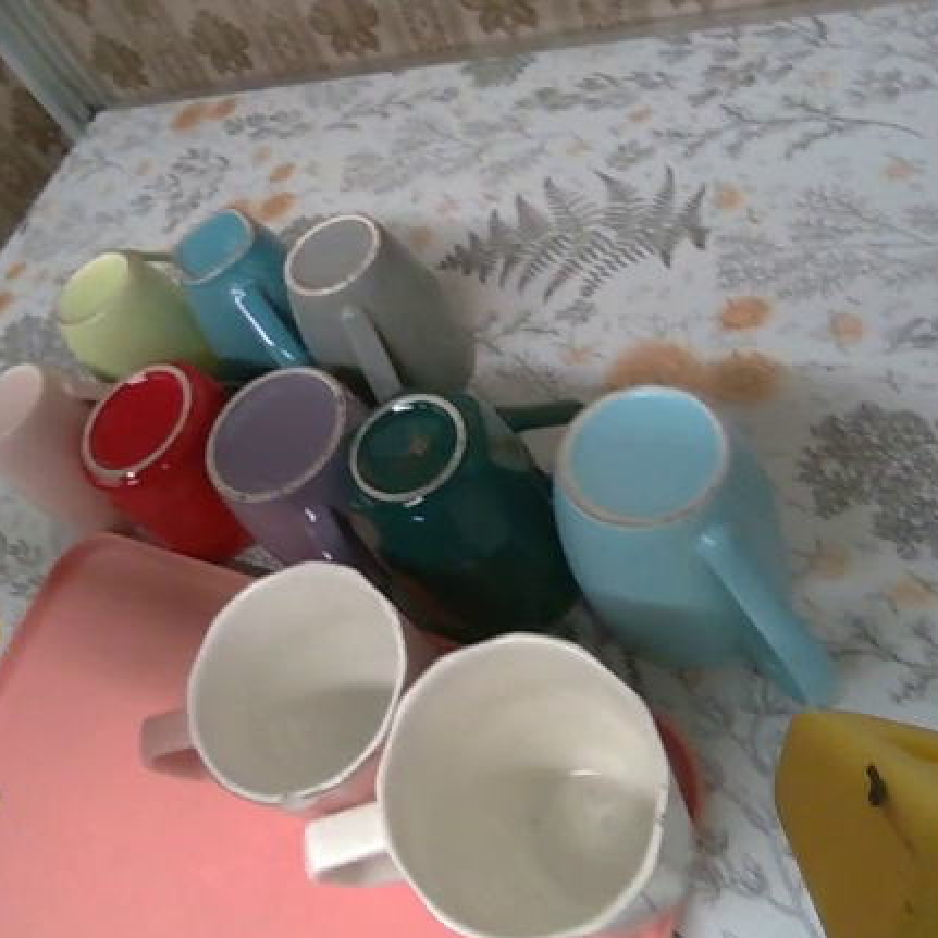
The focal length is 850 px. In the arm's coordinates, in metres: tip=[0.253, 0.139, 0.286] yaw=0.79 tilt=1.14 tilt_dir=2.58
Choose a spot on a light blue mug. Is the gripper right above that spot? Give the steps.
Light blue mug: pixel (667, 505)
Where the gripper would land: (630, 932)
Gap right in the image ≈ 0.035 m
Gap up in the image ≈ 0.118 m
Image right, in the arm's axes = (cos(yaw), sin(yaw)) = (cos(0.79), sin(0.79)) = (0.704, 0.710)
Image up, in the arm's axes = (-sin(yaw), cos(yaw)) = (-0.710, 0.704)
Move = gap right × image right + gap up × image up = 0.035 × (0.704, 0.710) + 0.118 × (-0.710, 0.704) = (-0.059, 0.108) m
Goal = tip + move = (0.253, 0.139) + (-0.059, 0.108) = (0.194, 0.247) m
Length of the move = √((-0.059)² + 0.108²) = 0.123 m
Lined up (within 0.02 m)? 0.123 ≥ 0.02, so no
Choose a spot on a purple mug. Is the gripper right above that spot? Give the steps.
Purple mug: pixel (275, 455)
Where the gripper would land: (630, 932)
Gap right in the image ≈ -0.121 m
Gap up in the image ≈ 0.199 m
Image right, in the arm's axes = (cos(yaw), sin(yaw)) = (cos(0.79), sin(0.79)) = (0.704, 0.710)
Image up, in the arm's axes = (-sin(yaw), cos(yaw)) = (-0.710, 0.704)
Move = gap right × image right + gap up × image up = -0.121 × (0.704, 0.710) + 0.199 × (-0.710, 0.704) = (-0.226, 0.054) m
Goal = tip + move = (0.253, 0.139) + (-0.226, 0.054) = (0.027, 0.193) m
Length of the move = √((-0.226)² + 0.054²) = 0.232 m
Lined up (within 0.02 m)? 0.232 ≥ 0.02, so no
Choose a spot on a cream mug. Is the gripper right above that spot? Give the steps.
Cream mug: pixel (307, 662)
Where the gripper would land: (630, 932)
Gap right in the image ≈ -0.112 m
Gap up in the image ≈ 0.106 m
Image right, in the arm's axes = (cos(yaw), sin(yaw)) = (cos(0.79), sin(0.79)) = (0.704, 0.710)
Image up, in the arm's axes = (-sin(yaw), cos(yaw)) = (-0.710, 0.704)
Move = gap right × image right + gap up × image up = -0.112 × (0.704, 0.710) + 0.106 × (-0.710, 0.704) = (-0.154, -0.005) m
Goal = tip + move = (0.253, 0.139) + (-0.154, -0.005) = (0.099, 0.134) m
Length of the move = √((-0.154)² + (-0.005)²) = 0.154 m
Lined up (within 0.02 m)? 0.154 ≥ 0.02, so no
